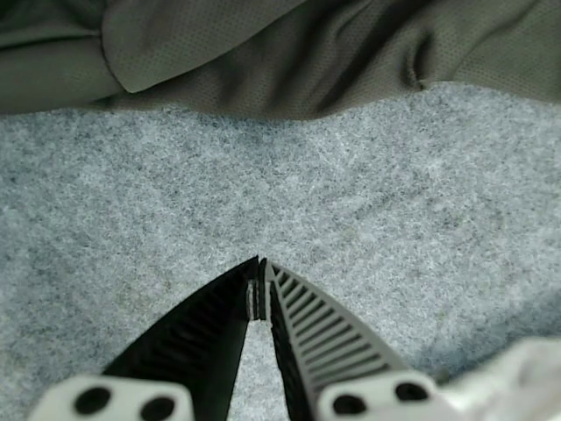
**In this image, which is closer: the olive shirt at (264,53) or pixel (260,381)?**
The olive shirt at (264,53)

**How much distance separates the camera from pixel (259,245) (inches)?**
6.3 in

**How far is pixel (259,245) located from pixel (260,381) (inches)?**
2.7 in

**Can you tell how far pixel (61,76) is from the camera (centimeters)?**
11.9 cm

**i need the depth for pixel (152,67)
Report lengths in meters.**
0.121 m

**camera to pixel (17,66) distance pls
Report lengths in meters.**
0.119 m

